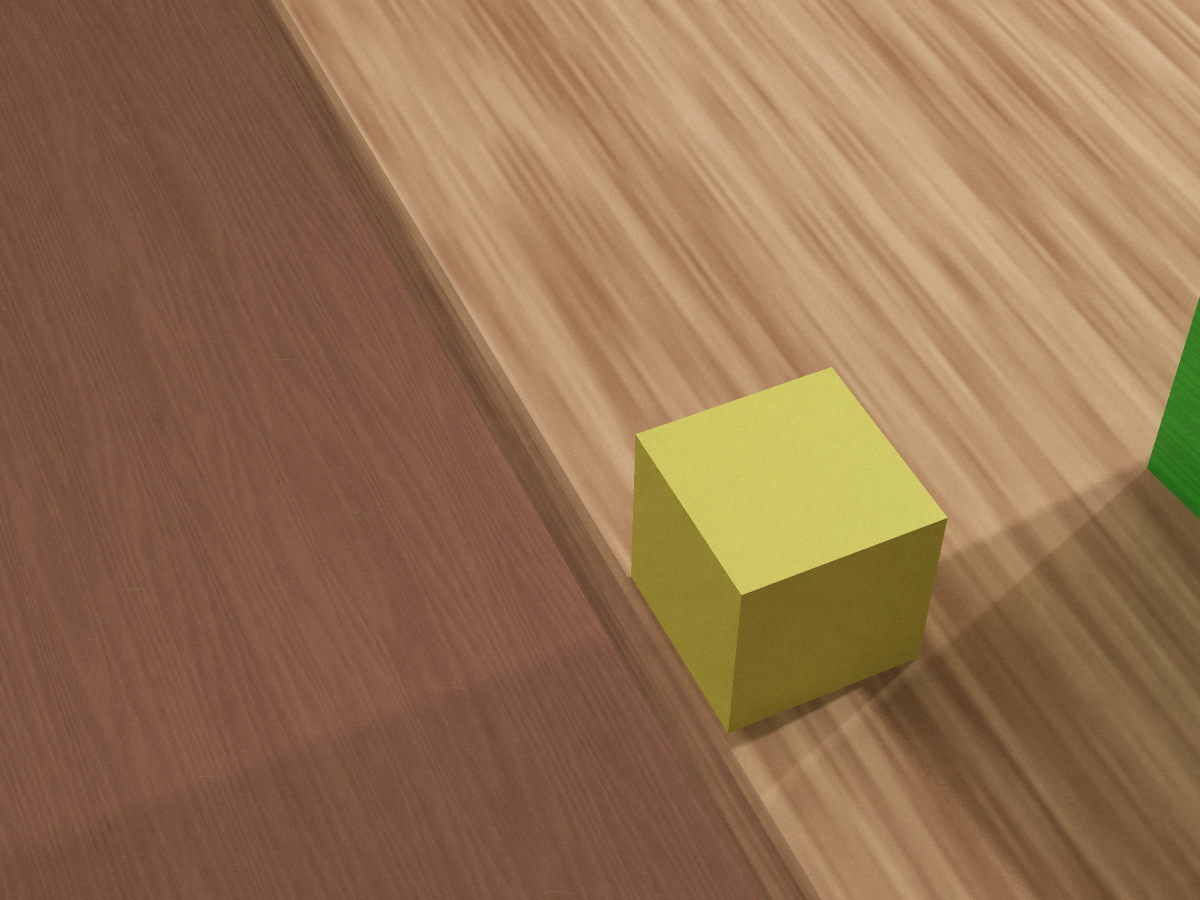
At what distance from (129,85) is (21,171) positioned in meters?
0.153

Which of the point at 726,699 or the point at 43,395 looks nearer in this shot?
the point at 726,699

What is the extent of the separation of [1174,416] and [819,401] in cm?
9.3

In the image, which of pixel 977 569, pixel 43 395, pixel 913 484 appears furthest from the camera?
pixel 43 395

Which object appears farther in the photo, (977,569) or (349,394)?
(349,394)

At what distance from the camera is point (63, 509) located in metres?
1.639

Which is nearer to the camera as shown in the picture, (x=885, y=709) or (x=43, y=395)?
(x=885, y=709)

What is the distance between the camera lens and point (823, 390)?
44.6 cm

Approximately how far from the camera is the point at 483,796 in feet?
4.799

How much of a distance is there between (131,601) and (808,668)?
1210 mm

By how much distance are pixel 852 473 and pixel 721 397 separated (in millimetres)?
86

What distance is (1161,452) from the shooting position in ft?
1.602

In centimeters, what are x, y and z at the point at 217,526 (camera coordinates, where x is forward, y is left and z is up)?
(162.9, 30.2, -6.0)

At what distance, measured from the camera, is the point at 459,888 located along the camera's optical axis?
141.3 cm

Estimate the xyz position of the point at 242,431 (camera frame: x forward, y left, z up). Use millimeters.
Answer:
(1698, 294, 15)

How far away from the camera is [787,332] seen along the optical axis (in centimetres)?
52.6

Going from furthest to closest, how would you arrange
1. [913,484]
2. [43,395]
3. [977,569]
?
[43,395], [977,569], [913,484]

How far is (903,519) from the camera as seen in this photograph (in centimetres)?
42.2

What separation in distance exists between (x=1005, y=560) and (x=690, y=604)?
8.4 cm

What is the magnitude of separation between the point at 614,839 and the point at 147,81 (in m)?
0.962

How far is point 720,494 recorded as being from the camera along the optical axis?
426 mm

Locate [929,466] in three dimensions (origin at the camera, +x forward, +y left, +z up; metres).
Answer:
(0.496, -0.079, -0.004)

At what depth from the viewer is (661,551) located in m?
0.446
